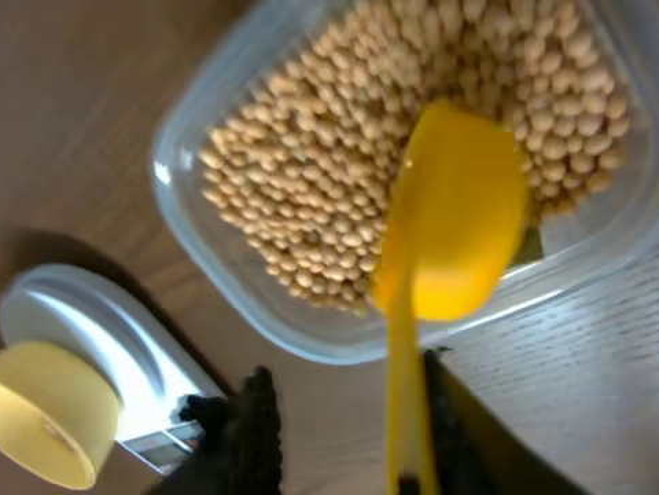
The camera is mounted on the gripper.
| dist the spot at pixel (62, 466) to the bowl located at (36, 404) | 100 mm |
| more remote of the yellow scoop located at (456, 206) and the bowl located at (36, 404) | the bowl |
| camera range to the spot at pixel (409, 26) | 133 mm |
| the spot at pixel (24, 57) camera range | 252 mm |
| depth reading for the spot at pixel (62, 466) | 343 mm |
| the spot at pixel (342, 116) depth value | 159 mm |
